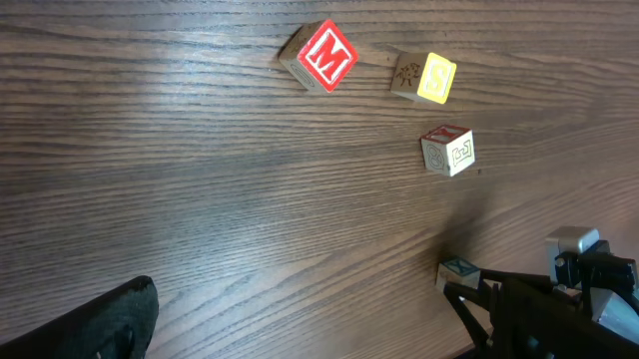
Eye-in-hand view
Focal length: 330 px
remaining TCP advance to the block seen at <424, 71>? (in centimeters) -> 16.2 centimeters or so.
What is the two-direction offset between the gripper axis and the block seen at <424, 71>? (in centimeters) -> The alignment correction needed for the block seen at <424, 71> in the gripper's frame is 7.2 centimeters right and 4.2 centimeters up.
